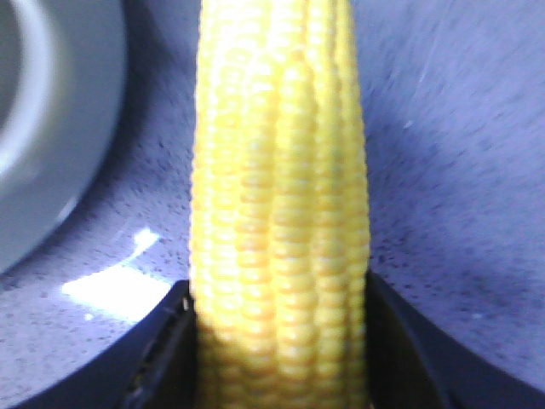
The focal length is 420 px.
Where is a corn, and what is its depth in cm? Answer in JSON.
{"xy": [278, 244], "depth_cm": 8.8}
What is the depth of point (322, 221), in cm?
9.1
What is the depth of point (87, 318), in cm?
22.7
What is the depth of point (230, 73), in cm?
9.3
